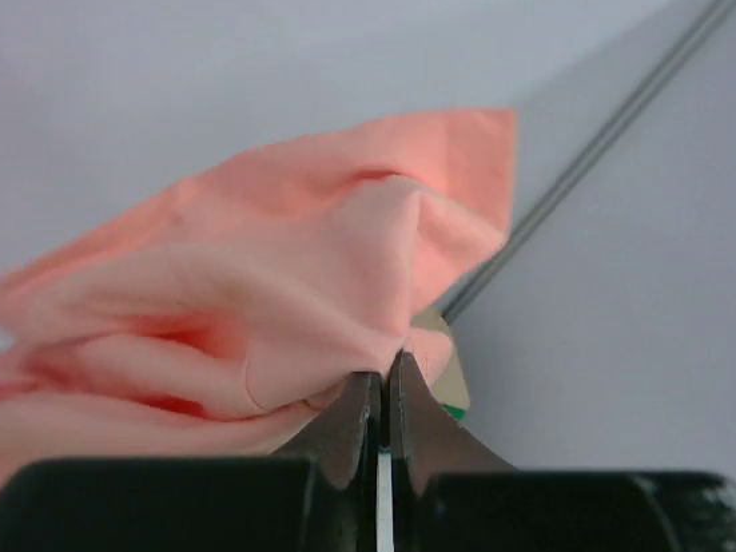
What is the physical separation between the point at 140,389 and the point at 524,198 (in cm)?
88.1

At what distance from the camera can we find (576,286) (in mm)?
917

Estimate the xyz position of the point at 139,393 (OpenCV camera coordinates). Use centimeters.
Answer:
(-7.1, 3.7, 16.5)

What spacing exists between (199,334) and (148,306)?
1.8cm

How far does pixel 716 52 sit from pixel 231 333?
0.900 meters

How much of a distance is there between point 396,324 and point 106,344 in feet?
0.307

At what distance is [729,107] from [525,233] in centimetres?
37.7

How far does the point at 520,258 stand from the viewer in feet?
3.314

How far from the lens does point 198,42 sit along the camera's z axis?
51.7 cm

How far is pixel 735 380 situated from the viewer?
711 millimetres

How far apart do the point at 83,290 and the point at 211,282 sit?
41 millimetres

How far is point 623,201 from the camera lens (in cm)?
86.4

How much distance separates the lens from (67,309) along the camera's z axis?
16.7 cm

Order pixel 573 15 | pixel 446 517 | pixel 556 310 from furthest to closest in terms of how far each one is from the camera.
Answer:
1. pixel 556 310
2. pixel 573 15
3. pixel 446 517

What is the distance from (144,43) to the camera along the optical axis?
50.0 centimetres

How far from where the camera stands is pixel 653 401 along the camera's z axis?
80.0cm

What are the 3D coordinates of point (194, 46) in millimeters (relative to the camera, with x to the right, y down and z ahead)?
(-167, -222, 519)

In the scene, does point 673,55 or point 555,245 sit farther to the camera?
point 555,245

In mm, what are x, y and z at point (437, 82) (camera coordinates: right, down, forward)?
(89, -247, 672)

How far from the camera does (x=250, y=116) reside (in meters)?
0.603

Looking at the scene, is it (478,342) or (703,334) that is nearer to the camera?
(703,334)

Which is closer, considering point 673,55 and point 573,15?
point 573,15

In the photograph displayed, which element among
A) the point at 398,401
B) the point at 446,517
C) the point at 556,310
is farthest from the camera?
the point at 556,310
